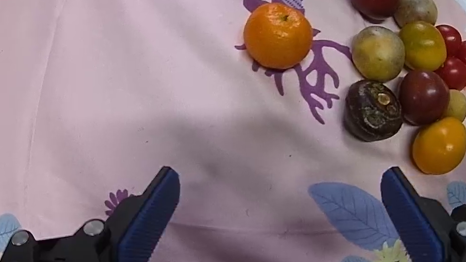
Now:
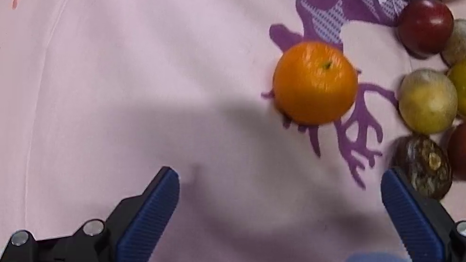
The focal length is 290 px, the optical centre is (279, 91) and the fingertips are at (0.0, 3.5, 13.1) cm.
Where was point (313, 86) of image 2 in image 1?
[272, 33]
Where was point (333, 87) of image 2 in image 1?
[289, 33]
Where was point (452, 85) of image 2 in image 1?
[399, 40]
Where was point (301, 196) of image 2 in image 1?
[268, 128]
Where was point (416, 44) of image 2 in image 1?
[369, 9]
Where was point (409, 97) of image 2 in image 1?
[359, 47]
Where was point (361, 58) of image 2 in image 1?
[320, 20]
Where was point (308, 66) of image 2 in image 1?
[269, 17]
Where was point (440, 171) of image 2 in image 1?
[390, 108]
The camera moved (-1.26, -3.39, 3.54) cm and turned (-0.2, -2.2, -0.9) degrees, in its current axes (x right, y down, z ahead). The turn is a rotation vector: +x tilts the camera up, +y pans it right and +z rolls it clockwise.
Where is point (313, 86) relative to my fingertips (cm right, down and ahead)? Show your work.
Same point in image 1: (272, 33)
Lens distortion: small
Corrected for the turn = (272, 33) rotated by (0.2, 2.2, 0.9) degrees = (284, 32)
Parallax in y = 32 - 86 = -54 px
Pixels from centre = 32 - 91 = -59 px
Depth = (focal length · move down - pixels from centre · move ahead) / parallax = (290 · (-3.39) - (-59) · 3.54) / (-54) = (-983.1 - (-208.86)) / (-54) = -774.24 / (-54) = 14.3 cm
Right of the camera = (x - centre x) · depth / focal length = (313 - 279) · 14.3 / 290 = 1.7 cm
Down from the camera = (y - centre y) · depth / focal length = (86 - 91) · 14.3 / 290 = -0.2 cm
Offset = (right, down, depth) - fingertips = (1.7, -0.2, 14.3) - (0.0, 3.5, 13.1) = (1.7, -3.7, 1.2) cm
Between the fingers? no
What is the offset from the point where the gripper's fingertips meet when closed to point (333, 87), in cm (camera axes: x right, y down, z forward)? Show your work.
Same point in image 1: (289, 33)
Lens distortion: small
Corrected for the turn = (289, 33) rotated by (0.2, 2.2, 0.9) degrees = (301, 32)
Parallax in y = 32 - 87 = -55 px
Pixels from centre = 32 - 91 = -59 px
Depth = (focal length · move down - pixels from centre · move ahead) / parallax = (290 · (-3.39) - (-59) · 3.54) / (-55) = (-983.1 - (-208.86)) / (-55) = -774.24 / (-55) = 14.1 cm
Right of the camera = (x - centre x) · depth / focal length = (333 - 279) · 14.1 / 290 = 2.6 cm
Down from the camera = (y - centre y) · depth / focal length = (87 - 91) · 14.1 / 290 = -0.2 cm
Offset = (right, down, depth) - fingertips = (2.6, -0.2, 14.1) - (0.0, 3.5, 13.1) = (2.6, -3.7, 1.0) cm
Between the fingers? no
